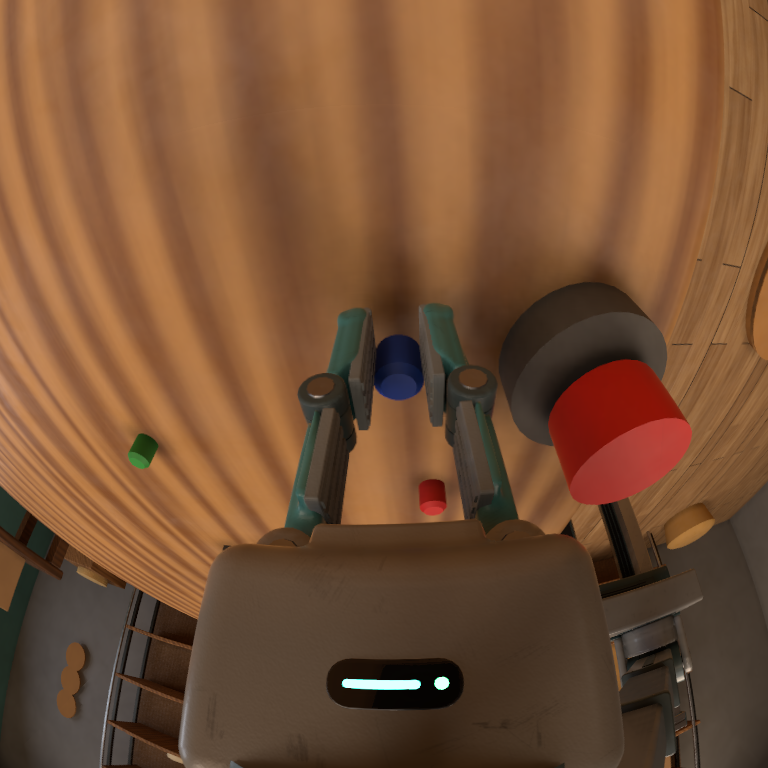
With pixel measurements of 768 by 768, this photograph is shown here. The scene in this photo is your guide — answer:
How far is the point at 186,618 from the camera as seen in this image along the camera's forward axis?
2575 mm

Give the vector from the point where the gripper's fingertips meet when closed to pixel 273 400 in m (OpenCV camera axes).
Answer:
(-0.070, 0.022, 0.067)

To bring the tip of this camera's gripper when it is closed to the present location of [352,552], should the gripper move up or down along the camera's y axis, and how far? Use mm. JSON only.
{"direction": "down", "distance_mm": 41}

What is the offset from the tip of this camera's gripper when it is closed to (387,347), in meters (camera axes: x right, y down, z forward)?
(-0.004, -0.002, 0.008)

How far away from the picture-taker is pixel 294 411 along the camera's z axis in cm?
20.9

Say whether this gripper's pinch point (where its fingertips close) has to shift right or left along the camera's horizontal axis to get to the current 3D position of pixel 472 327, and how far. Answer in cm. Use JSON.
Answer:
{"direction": "right", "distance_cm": 3.8}

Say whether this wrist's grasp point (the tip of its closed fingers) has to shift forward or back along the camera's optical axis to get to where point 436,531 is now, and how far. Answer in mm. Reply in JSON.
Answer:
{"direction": "back", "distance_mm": 75}

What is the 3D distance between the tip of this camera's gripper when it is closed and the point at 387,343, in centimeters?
1.1

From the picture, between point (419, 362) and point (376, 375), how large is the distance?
0.018 metres

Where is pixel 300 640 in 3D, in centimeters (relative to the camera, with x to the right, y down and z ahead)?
(-1.2, 3.8, 4.3)

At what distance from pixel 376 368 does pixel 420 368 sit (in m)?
0.017

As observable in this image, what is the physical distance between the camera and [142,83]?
0.276ft

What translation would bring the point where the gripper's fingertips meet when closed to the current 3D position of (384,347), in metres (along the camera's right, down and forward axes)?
(-0.005, -0.003, 0.009)

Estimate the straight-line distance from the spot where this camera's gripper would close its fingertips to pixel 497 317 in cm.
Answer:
6.0

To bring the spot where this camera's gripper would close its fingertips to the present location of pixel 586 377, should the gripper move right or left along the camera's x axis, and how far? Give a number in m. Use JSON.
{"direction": "right", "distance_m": 0.078}

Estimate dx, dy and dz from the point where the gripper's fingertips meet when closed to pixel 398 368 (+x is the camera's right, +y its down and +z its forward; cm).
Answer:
(0.0, 0.6, -0.2)

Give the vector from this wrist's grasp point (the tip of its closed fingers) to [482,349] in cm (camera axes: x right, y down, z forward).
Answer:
(4.5, -0.5, 4.1)

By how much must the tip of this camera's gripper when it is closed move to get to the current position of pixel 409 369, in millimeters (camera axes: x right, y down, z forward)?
(5, 7, -1)

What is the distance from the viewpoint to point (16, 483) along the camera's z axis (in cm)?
36.0

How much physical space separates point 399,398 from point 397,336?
0.026 meters
